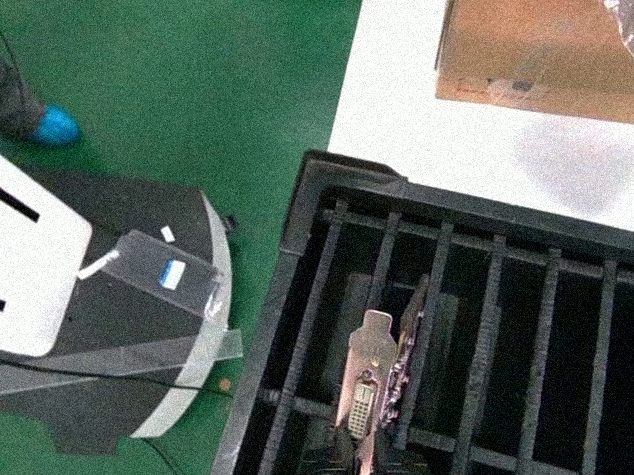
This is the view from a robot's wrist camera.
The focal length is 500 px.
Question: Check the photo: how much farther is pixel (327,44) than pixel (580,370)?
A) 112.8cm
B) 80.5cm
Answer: A) 112.8cm

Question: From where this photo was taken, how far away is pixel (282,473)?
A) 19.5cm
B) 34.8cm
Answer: B) 34.8cm

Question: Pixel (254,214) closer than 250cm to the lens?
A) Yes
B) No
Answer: A) Yes

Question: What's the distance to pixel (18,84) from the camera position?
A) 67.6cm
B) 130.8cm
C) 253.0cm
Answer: B) 130.8cm

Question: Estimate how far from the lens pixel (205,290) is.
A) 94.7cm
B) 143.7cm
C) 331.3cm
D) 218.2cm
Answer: A) 94.7cm

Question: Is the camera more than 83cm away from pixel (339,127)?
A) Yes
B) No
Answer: B) No

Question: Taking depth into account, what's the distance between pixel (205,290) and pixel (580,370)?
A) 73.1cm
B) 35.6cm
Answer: A) 73.1cm

